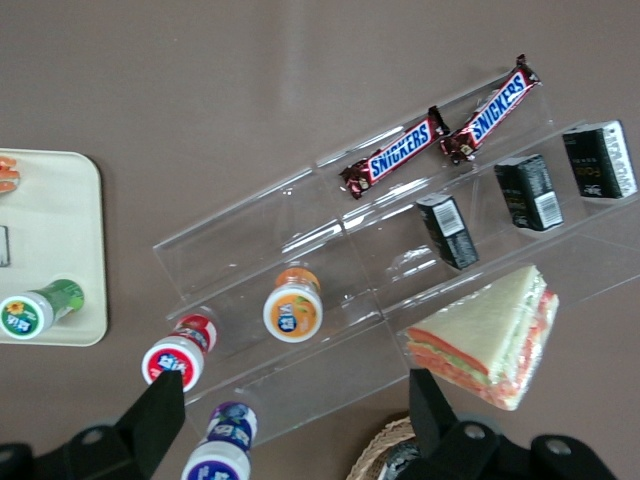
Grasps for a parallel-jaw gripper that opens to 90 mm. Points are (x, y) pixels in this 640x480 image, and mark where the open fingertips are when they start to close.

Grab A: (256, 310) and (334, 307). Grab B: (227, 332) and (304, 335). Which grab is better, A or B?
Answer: A

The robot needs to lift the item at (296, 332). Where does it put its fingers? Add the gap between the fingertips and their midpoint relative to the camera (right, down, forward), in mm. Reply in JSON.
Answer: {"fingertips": [[257, 298], [332, 313]], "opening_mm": 77, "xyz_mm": [-30, 66, 390]}

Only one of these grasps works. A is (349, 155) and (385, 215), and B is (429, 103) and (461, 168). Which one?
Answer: B

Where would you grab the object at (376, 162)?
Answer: [[421, 107], [454, 171]]

